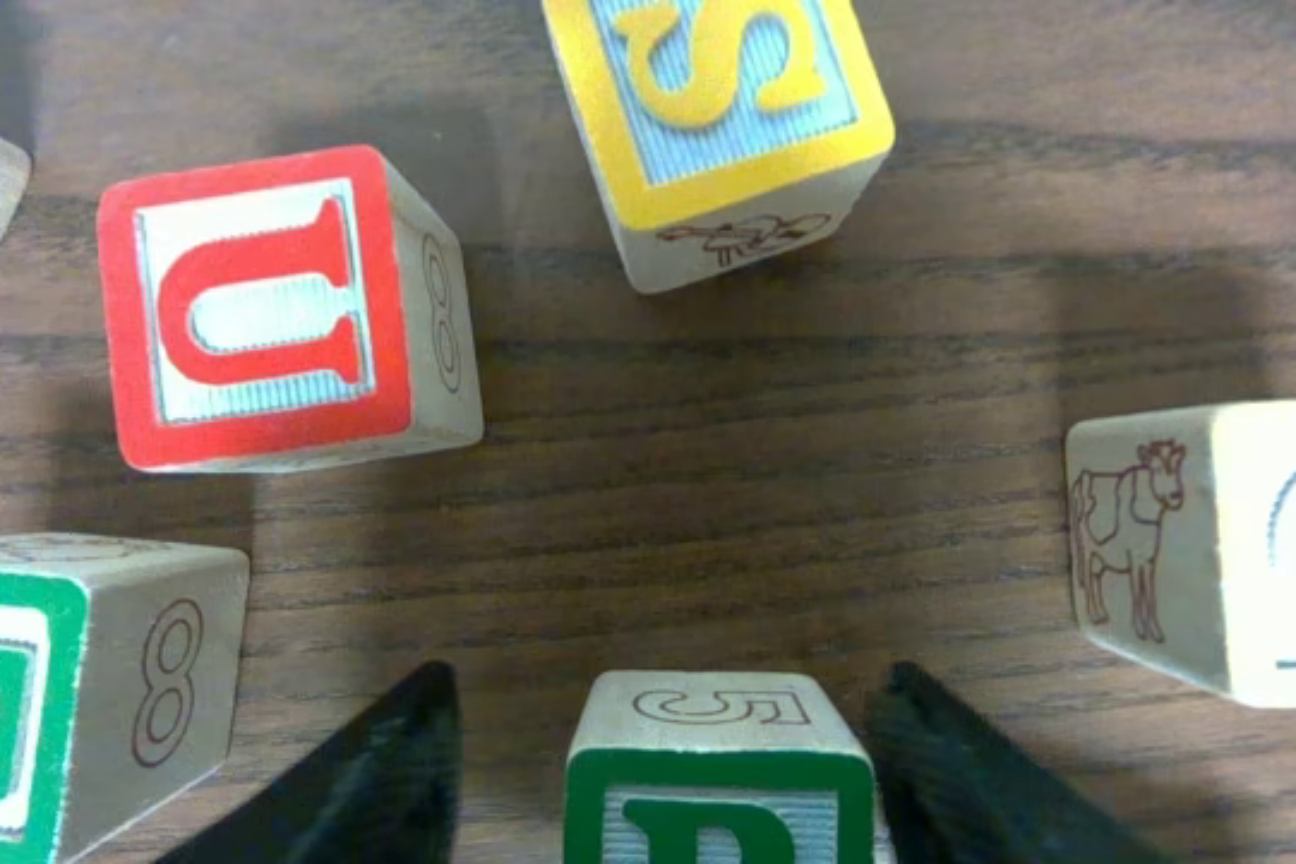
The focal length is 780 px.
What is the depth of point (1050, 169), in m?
0.108
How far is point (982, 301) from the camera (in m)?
0.108
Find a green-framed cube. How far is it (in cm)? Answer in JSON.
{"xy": [723, 774], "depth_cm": 7.4}
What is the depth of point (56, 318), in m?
0.108
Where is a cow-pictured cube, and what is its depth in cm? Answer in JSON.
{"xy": [1256, 553], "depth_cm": 7.5}
